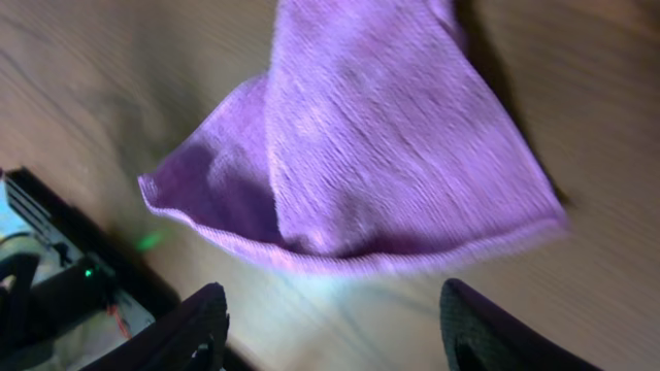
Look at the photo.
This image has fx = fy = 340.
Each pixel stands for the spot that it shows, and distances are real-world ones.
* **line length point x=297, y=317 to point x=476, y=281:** 15.7 cm
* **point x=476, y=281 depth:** 20.7 cm
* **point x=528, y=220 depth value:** 17.9 cm
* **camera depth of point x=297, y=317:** 29.2 cm
